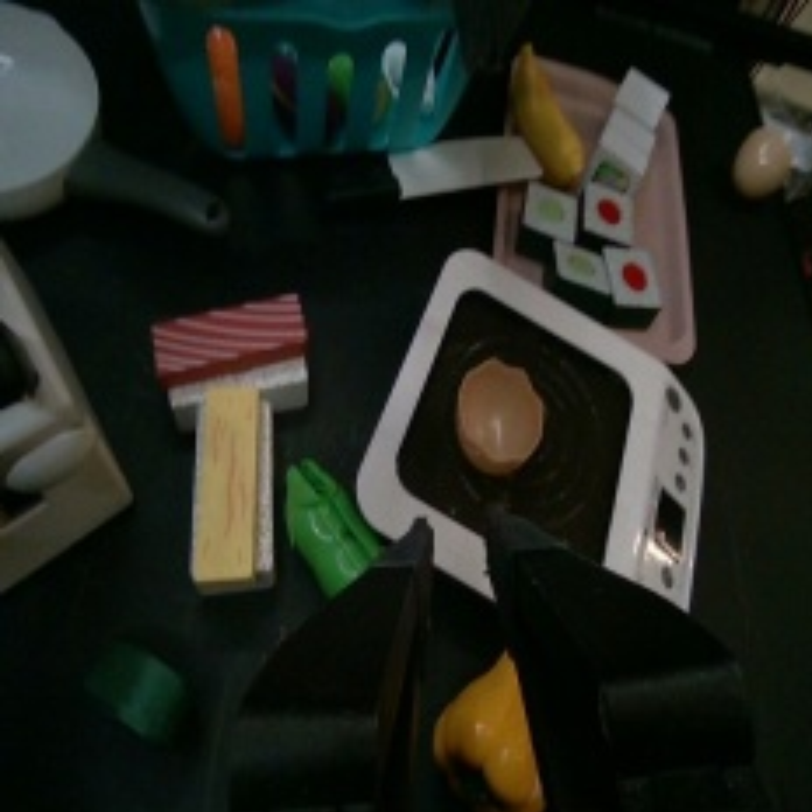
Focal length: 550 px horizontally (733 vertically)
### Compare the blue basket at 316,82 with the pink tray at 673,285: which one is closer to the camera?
The blue basket is closer to the camera.

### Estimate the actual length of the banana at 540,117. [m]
0.092 meters or so.

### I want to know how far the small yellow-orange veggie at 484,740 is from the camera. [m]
The small yellow-orange veggie at 484,740 sits about 0.220 meters away.

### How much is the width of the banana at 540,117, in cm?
I'd put it at 3.1 centimeters.

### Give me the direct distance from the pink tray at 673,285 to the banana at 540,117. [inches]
Roughly 5.3 inches in a straight line.

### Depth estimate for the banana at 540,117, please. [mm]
I'd estimate 404 millimeters.

